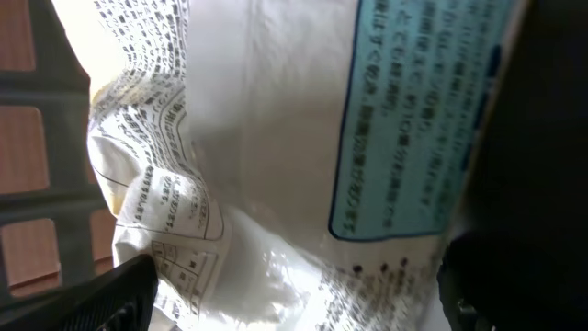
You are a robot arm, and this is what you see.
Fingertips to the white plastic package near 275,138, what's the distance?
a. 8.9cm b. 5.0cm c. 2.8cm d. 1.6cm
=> b
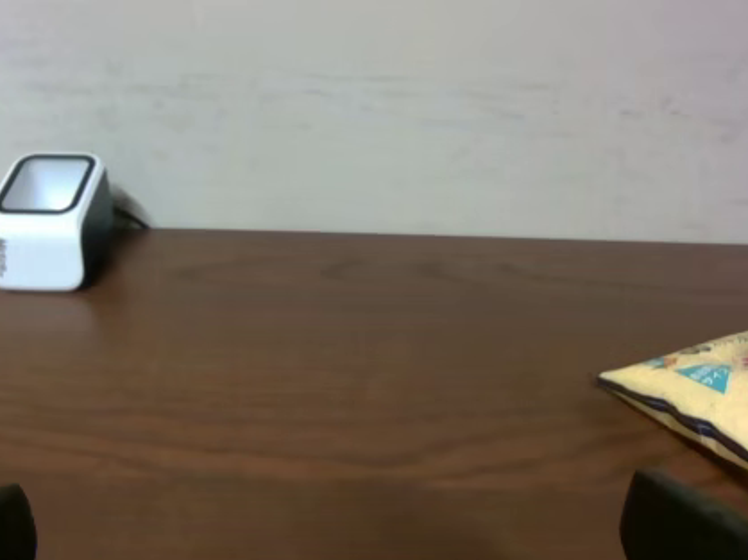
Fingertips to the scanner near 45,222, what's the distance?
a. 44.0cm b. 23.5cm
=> a
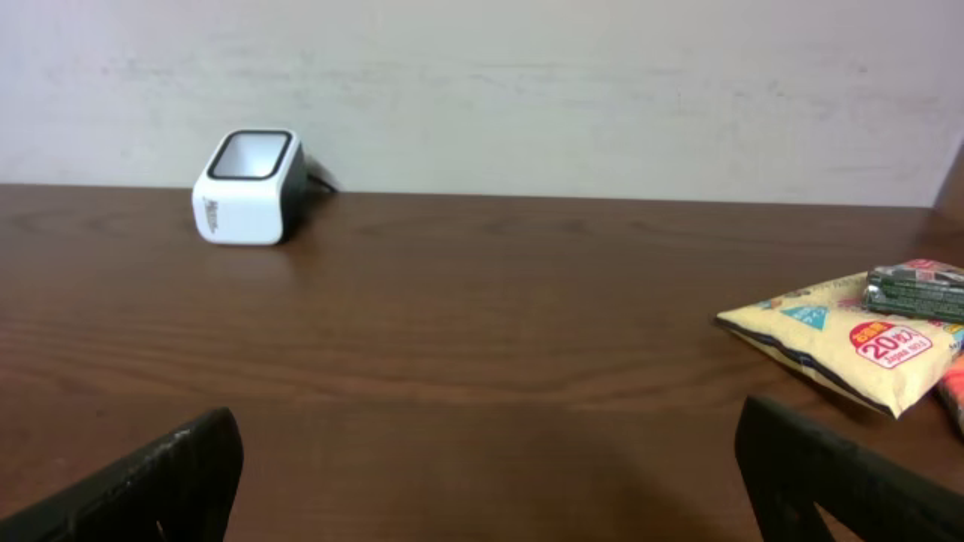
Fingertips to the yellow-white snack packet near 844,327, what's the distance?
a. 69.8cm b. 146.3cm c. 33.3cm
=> c
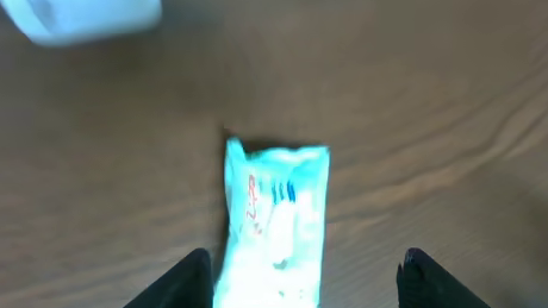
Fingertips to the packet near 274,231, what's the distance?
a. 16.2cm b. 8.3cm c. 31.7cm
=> a
